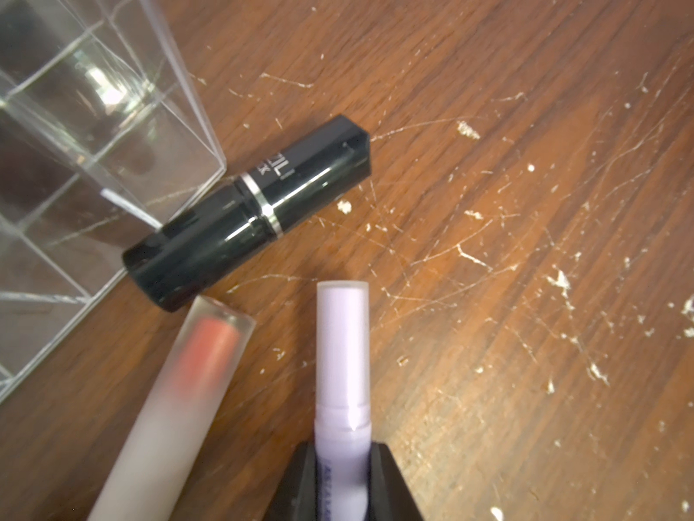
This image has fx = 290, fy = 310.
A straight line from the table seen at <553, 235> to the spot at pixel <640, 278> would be 45 millimetres long.
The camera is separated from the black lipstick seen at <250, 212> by 84 millimetres.
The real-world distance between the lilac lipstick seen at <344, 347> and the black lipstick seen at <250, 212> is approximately 45 millimetres.
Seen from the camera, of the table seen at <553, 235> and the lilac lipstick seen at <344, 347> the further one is the table.
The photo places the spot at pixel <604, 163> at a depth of 136 millimetres.
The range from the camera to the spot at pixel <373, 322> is 105 millimetres.
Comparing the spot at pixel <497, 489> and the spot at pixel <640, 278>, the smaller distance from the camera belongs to the spot at pixel <497, 489>.
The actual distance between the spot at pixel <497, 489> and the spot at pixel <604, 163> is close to 136 millimetres.
